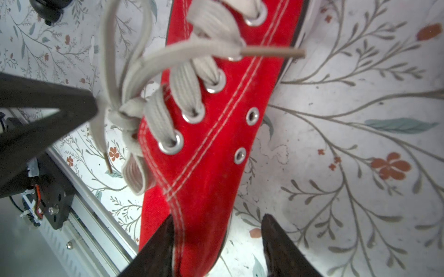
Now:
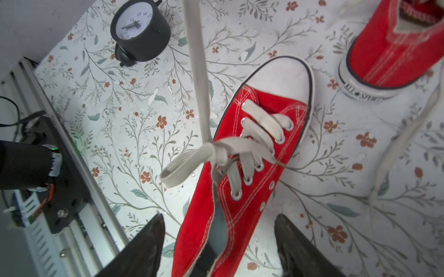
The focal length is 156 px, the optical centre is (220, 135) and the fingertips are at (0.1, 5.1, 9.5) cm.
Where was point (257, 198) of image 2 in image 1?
[222, 143]
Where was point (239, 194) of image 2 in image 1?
[177, 142]
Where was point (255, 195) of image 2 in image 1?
[215, 138]
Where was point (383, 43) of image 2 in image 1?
out of view
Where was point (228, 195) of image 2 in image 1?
[155, 148]
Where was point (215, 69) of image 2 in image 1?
out of view
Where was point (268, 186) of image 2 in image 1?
[243, 118]
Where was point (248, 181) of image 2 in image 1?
[196, 116]
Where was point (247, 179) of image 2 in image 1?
[191, 113]
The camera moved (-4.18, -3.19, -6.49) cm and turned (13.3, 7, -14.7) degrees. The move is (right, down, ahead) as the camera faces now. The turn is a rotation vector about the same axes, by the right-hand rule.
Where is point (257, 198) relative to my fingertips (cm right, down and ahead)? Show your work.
In image 1: (222, 143)
Lens distortion: small
Corrected for the turn = (222, 143) rotated by (-13.3, -7, 14.7) degrees = (196, 178)
Shift in x = 196 − 257 = -61 px
Pixels from centre = 196 − 220 = -24 px
Depth = (focal length × move right − pixels from centre × move ahead) / shift = (156 × (-4.18) − (-24) × (-6.49)) / (-61) = (-652.08 − 155.76) / (-61) = -807.84 / (-61) = 13.2 cm
Right of the camera ≈ 3.2 cm
Down from the camera ≈ 5.0 cm
From the fingertips = (right, down, depth) − fingertips = (3.2, 5.0, 13.2) − (0.1, 5.1, 9.5) = (3.1, -0.1, 3.7) cm
Between the fingers? no
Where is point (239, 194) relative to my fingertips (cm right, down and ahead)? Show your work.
In image 1: (177, 142)
Lens distortion: small
Corrected for the turn = (177, 142) rotated by (-13.3, -7, 14.7) degrees = (149, 165)
Shift in x = 149 − 239 = -90 px
Pixels from centre = 149 − 220 = -71 px
Depth = (focal length × move right − pixels from centre × move ahead) / shift = (156 × (-4.18) − (-71) × (-6.49)) / (-90) = (-652.08 − 460.79) / (-90) = -1112.87 / (-90) = 12.4 cm
Right of the camera ≈ 1.5 cm
Down from the camera ≈ 4.4 cm
From the fingertips = (right, down, depth) − fingertips = (1.5, 4.4, 12.4) − (0.1, 5.1, 9.5) = (1.4, -0.7, 2.9) cm
Between the fingers? no
